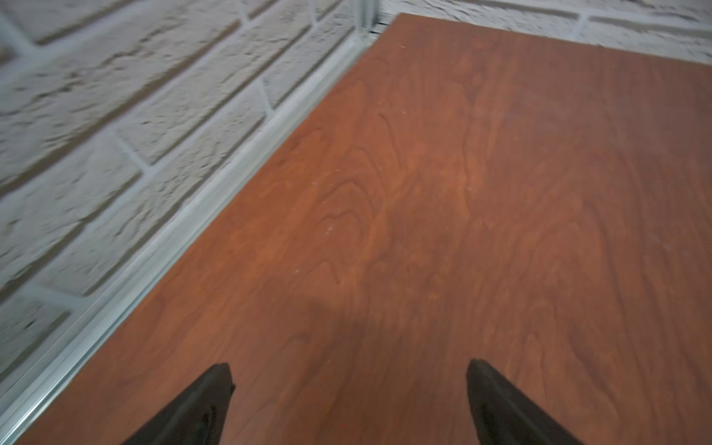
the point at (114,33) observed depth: 17cm.
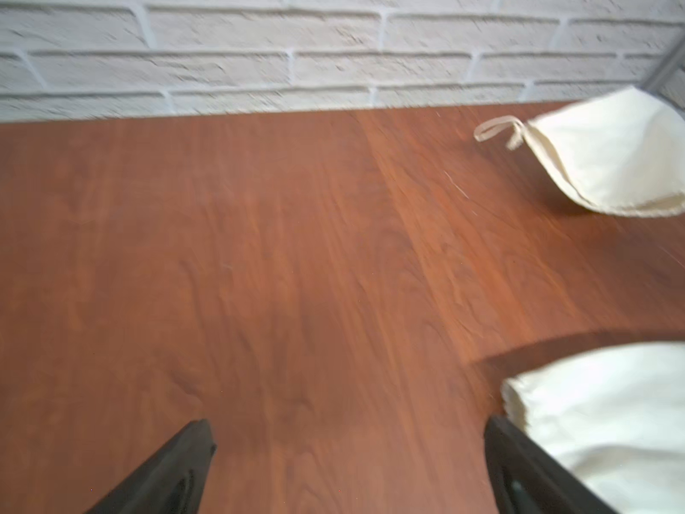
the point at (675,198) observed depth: 27cm.
